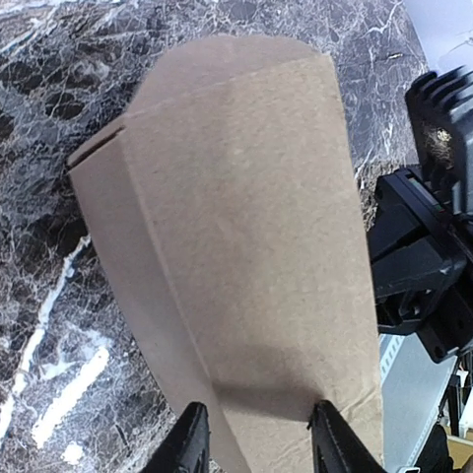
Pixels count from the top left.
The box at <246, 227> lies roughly 5.9 centimeters from the fingertips.
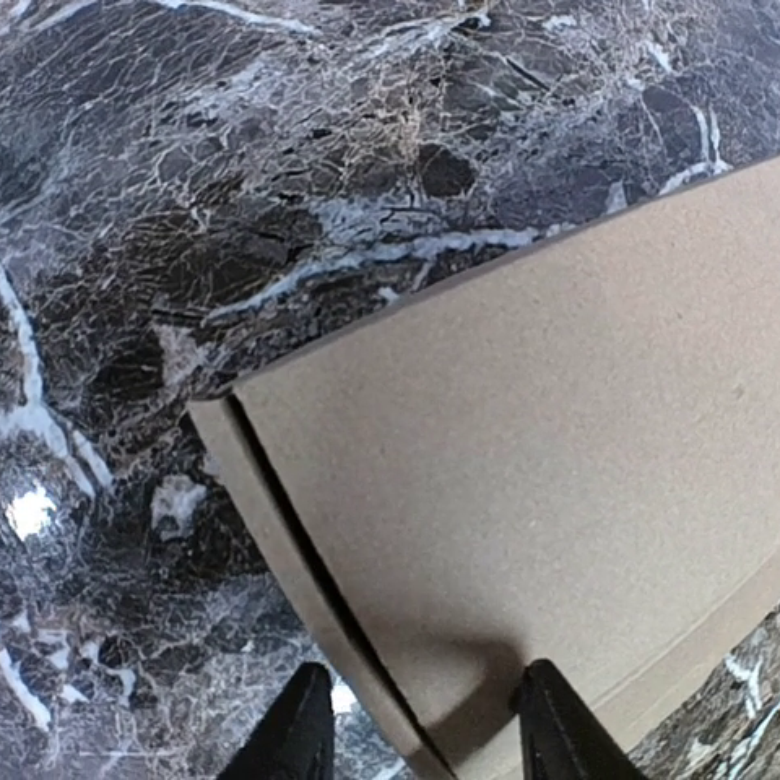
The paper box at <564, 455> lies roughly 4.9 centimeters from the fingertips.
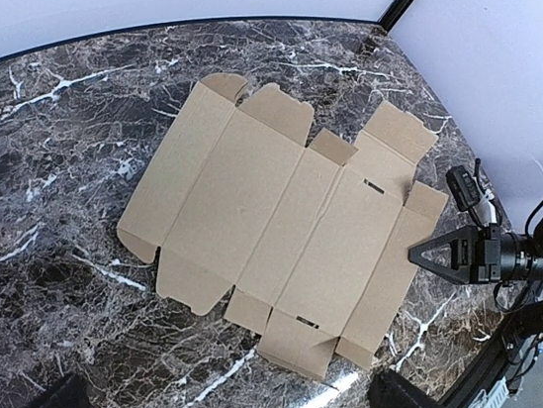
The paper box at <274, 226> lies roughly 26.2 centimeters from the fingertips.
